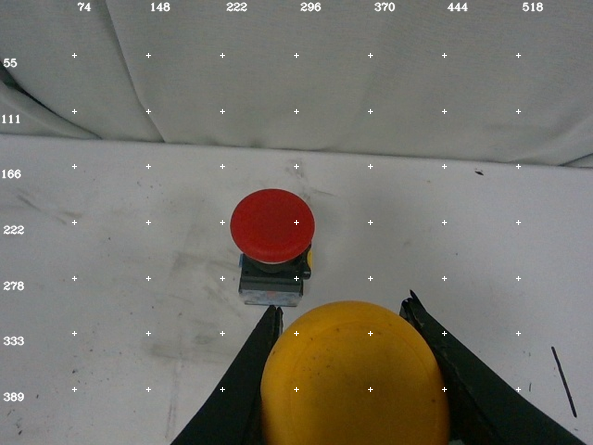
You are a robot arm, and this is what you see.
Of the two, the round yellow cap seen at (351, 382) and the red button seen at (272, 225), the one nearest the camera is the round yellow cap.
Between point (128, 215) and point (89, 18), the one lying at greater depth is point (128, 215).
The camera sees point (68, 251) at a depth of 0.230 meters.
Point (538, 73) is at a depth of 0.202 meters.
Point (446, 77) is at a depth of 0.207 meters.
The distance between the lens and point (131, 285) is 0.222 meters.
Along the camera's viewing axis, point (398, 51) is 0.191 meters out.
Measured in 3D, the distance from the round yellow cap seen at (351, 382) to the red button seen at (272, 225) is 0.103 meters.
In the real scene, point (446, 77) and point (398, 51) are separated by 0.035 meters, point to point.
